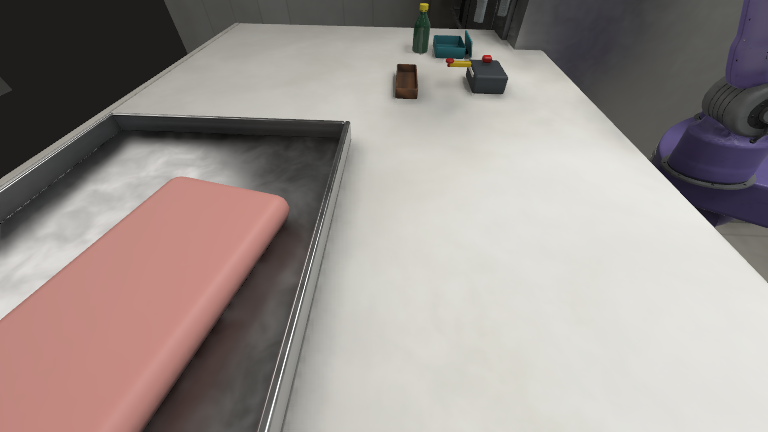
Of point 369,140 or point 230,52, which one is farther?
point 230,52

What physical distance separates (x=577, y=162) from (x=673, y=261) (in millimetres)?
243

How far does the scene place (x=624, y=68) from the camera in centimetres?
109.1

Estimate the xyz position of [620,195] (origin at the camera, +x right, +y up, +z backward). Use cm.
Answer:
(42.9, 3.7, -52.0)

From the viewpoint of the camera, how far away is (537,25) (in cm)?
100.6

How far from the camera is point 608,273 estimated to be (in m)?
0.407

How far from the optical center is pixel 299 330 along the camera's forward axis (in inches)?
12.37

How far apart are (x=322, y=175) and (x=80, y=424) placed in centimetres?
41.0

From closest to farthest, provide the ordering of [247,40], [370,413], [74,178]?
[370,413], [74,178], [247,40]

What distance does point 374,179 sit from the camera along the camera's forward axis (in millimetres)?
544

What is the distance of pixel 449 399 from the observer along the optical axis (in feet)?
0.985

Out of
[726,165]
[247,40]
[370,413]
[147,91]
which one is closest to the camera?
[370,413]

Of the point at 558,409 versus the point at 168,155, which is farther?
the point at 168,155

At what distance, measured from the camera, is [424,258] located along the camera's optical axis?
421mm

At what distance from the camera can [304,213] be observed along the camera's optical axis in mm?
467

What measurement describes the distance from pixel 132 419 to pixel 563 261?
0.523 m

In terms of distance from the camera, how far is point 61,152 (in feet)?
1.706

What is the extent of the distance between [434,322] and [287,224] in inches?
10.35

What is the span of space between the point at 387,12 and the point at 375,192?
2.033m

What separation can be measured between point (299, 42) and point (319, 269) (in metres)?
1.040

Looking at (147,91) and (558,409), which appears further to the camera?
(147,91)

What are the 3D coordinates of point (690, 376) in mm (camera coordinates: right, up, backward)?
(340, -178, -318)

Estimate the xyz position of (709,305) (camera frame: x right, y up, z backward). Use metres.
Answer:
(0.426, -0.117, -0.375)
